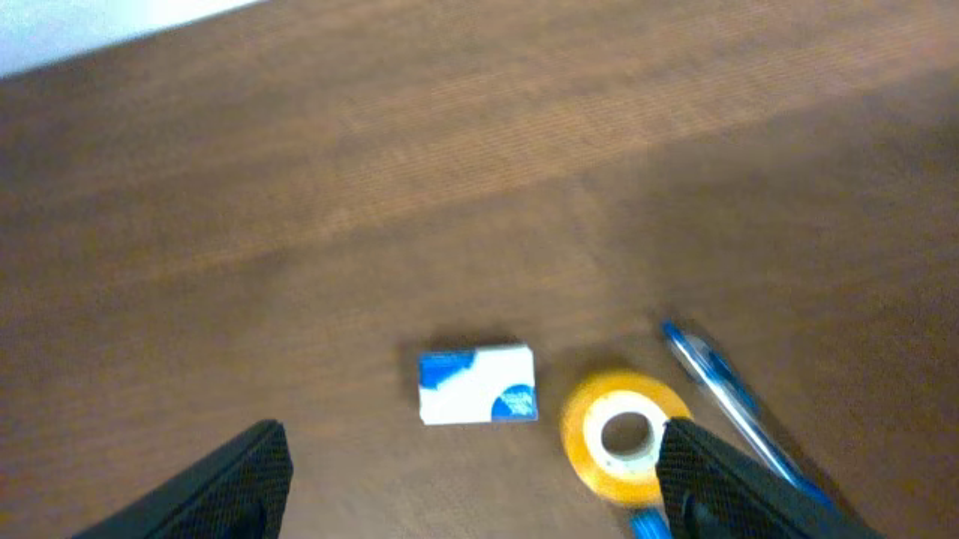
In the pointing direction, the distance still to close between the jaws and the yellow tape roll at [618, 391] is 4 in.
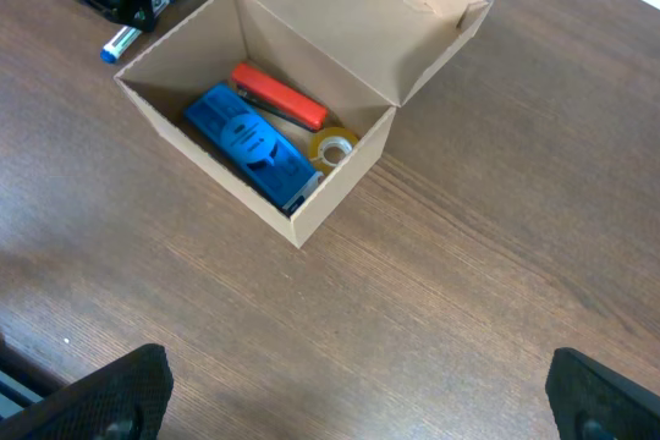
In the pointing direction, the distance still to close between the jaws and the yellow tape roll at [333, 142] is 13 in.
